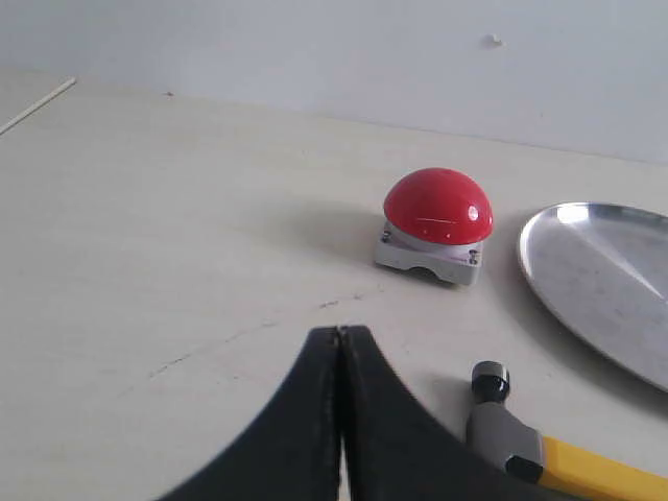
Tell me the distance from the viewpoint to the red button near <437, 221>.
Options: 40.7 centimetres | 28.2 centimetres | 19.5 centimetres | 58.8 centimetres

40.7 centimetres

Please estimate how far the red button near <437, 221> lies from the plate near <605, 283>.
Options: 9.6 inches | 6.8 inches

6.8 inches

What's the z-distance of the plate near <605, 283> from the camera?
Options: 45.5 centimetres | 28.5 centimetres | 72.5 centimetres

45.5 centimetres

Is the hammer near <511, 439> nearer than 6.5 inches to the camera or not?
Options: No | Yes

No

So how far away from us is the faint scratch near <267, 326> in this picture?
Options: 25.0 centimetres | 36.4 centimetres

36.4 centimetres

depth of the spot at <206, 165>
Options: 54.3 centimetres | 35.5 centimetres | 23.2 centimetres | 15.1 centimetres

54.3 centimetres

